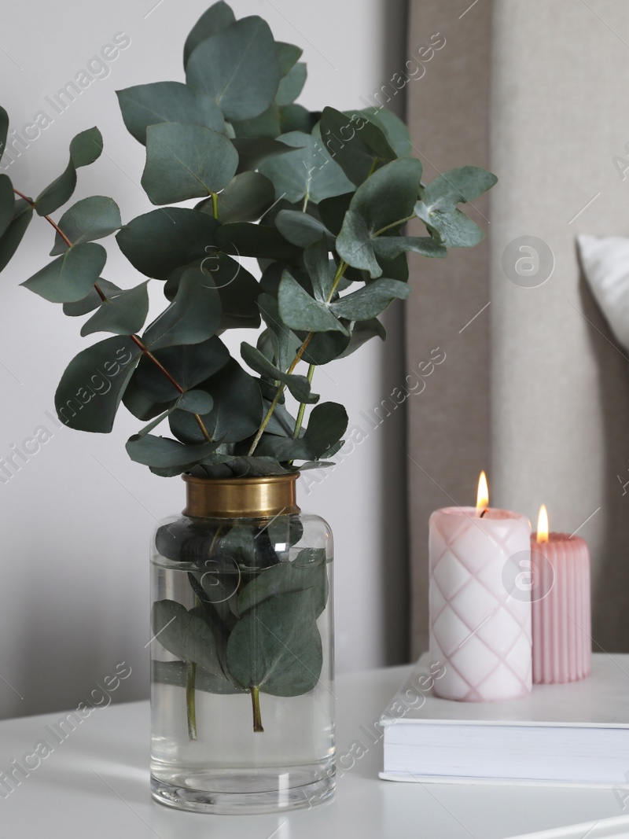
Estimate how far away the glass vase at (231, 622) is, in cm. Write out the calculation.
Opposite edges: (244, 477), (242, 813)
Actual span ≈ 21.2 cm
Apparent span = √((244 − 242)² + (813 − 477)²) = 336 px
Focal length ≈ 1060 px
Depth = focal length × actual span ÷ apparent span = 1060 × 21.2 ÷ 336 = 66.9 cm
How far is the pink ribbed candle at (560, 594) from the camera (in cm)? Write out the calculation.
Opposite edges: (545, 504), (546, 683)
Actual span ≈ 14.5 cm
Apparent span = √((546 − 545)² + (683 − 504)²) = 179 px
Depth = focal length × actual span ÷ apparent span = 1060 × 14.5 ÷ 179 = 85.9 cm
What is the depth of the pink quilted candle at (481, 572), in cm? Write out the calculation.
Opposite edges: (481, 472), (484, 701)
Actual span ≈ 17.1 cm
Apparent span = √((484 − 481)² + (701 − 472)²) = 229 px
Depth = focal length × actual span ÷ apparent span = 1060 × 17.1 ÷ 229 = 79.2 cm
